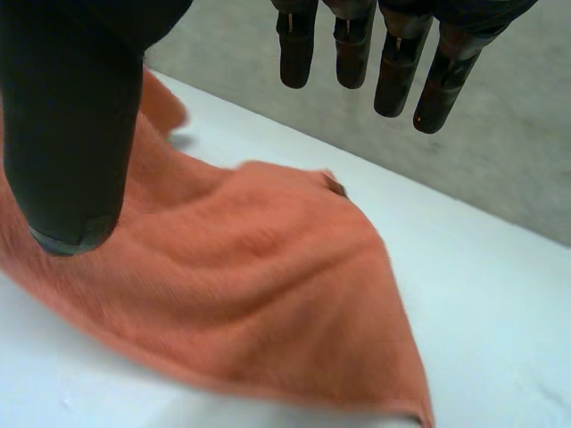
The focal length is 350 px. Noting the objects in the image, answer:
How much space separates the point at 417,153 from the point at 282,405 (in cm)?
54.8

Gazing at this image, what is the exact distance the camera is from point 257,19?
0.738 meters

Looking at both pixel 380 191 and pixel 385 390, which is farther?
pixel 380 191

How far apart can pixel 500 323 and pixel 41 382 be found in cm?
38.2

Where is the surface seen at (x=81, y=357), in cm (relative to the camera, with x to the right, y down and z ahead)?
(-12.4, 9.1, 21.6)

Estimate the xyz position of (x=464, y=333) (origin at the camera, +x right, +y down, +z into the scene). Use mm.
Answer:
(166, 111, 318)

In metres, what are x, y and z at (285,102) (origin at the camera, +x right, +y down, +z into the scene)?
(0.008, -0.235, 0.763)

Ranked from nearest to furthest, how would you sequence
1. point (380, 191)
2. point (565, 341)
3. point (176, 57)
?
1. point (565, 341)
2. point (380, 191)
3. point (176, 57)

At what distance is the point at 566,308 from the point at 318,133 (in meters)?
0.509

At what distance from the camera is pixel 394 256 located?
403 mm

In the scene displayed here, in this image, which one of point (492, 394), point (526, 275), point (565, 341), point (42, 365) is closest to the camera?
point (42, 365)

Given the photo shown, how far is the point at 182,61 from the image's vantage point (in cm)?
88.3

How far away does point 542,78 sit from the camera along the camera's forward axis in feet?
1.709

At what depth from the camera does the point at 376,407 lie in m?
0.228

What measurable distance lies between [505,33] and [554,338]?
441 mm

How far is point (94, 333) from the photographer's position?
0.231 m

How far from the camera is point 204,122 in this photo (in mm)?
652

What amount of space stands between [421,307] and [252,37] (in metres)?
0.659

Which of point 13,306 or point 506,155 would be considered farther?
point 506,155

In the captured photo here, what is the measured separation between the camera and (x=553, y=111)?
0.526m

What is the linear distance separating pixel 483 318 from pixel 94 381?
337 mm

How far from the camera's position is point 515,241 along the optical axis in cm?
53.3

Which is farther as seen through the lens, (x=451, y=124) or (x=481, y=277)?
(x=451, y=124)
